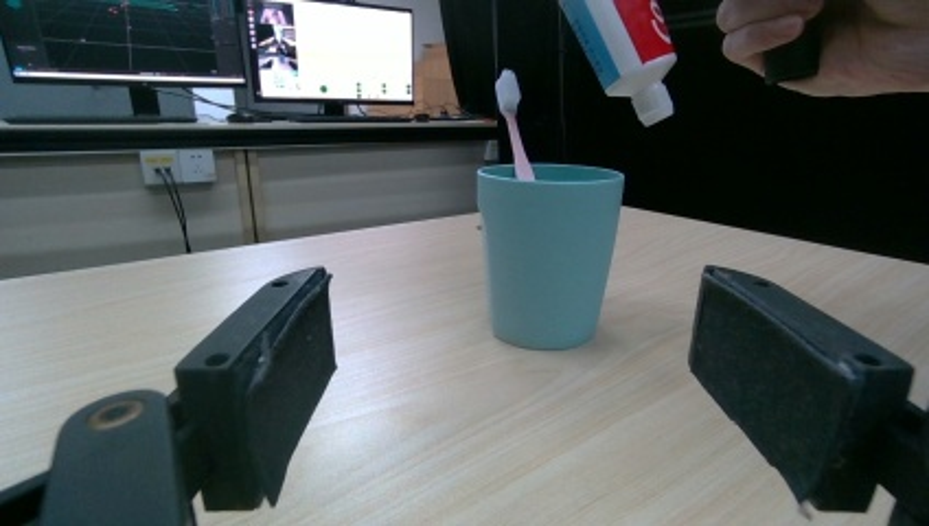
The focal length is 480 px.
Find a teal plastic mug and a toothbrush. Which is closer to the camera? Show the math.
Teal plastic mug: at (551, 215), depth: about 25.0 cm
Toothbrush: at (507, 86), depth: about 32.1 cm
Depths: 25.0 < 32.1
Answer: teal plastic mug
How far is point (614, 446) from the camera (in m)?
0.20
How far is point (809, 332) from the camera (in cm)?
6.8
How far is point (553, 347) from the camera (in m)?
0.28
